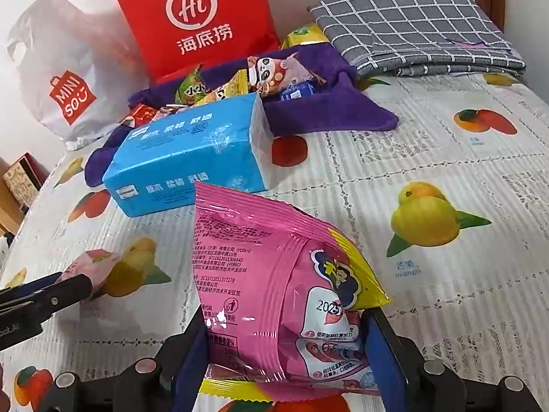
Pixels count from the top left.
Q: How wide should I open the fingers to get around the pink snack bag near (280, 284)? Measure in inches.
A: 2.7 inches
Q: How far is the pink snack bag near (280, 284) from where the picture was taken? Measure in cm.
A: 9.6 centimetres
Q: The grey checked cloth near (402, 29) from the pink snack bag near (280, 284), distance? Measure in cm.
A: 48.2 centimetres
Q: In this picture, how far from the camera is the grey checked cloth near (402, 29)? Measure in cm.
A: 36.1 centimetres
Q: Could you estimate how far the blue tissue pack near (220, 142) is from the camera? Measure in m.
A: 0.211 metres
